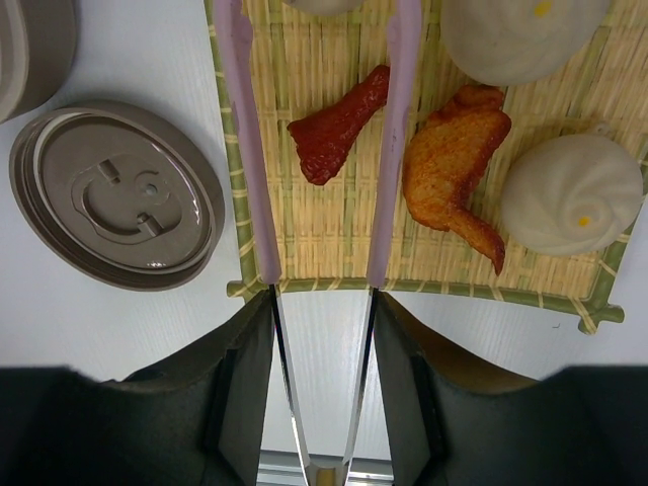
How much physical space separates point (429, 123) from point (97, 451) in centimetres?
17.4

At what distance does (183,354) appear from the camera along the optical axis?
87 millimetres

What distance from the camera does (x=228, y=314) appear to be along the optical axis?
11.23 inches

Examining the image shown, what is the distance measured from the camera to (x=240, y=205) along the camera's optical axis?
21.6 centimetres

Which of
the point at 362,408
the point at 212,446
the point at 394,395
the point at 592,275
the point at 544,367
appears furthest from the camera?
the point at 362,408

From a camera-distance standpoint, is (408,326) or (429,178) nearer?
(408,326)

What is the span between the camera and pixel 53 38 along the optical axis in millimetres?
168

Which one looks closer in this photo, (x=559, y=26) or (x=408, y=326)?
(x=408, y=326)

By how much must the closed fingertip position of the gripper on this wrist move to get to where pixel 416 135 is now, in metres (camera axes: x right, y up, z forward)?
(0.044, 0.072, 0.038)

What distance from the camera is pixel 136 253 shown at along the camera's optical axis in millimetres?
252

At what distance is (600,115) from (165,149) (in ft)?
0.701

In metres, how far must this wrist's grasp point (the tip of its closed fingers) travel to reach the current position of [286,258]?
0.090

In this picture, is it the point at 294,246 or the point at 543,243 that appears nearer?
the point at 543,243

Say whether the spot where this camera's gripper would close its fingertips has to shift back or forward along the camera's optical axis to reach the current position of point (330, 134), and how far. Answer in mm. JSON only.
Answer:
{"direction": "forward", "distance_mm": 31}

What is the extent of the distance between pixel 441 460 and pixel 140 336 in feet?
0.971

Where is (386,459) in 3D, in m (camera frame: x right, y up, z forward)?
(0.056, -0.205, 0.380)

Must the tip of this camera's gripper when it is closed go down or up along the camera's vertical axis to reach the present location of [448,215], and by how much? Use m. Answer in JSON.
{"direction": "up", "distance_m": 0.036}

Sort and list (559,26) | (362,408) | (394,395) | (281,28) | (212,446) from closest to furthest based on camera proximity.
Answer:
(212,446) < (394,395) < (559,26) < (281,28) < (362,408)

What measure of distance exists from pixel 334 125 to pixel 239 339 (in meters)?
0.117

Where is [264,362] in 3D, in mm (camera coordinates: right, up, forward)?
(-19, -35, 121)

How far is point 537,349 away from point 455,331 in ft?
0.200

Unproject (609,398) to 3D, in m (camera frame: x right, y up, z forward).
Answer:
(0.023, -0.013, 0.033)

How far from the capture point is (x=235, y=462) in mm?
85

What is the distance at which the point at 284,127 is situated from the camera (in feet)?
0.648

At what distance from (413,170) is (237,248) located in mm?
121

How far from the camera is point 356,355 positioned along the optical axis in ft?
0.976

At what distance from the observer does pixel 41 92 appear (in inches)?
7.08
